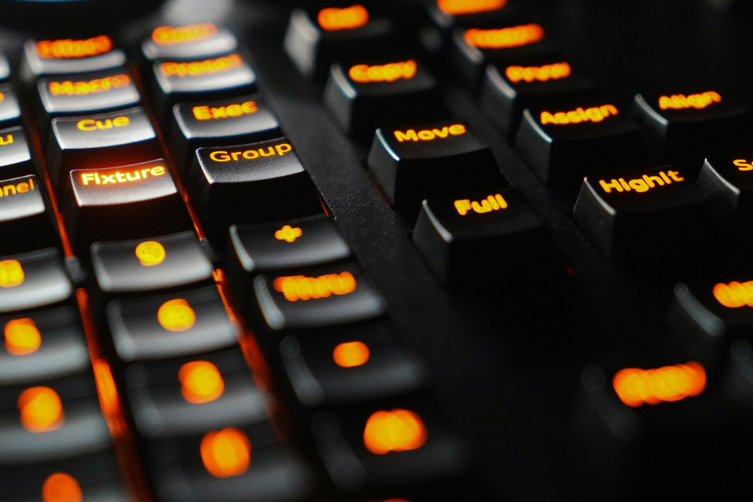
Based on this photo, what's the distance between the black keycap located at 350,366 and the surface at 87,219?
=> Roughly 50mm.
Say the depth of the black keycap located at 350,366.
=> It's about 170mm away.
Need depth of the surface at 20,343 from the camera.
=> It's 172mm away.
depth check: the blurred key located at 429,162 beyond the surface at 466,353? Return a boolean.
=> true
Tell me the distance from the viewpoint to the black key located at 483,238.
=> The camera is 191mm from the black key located at 483,238.
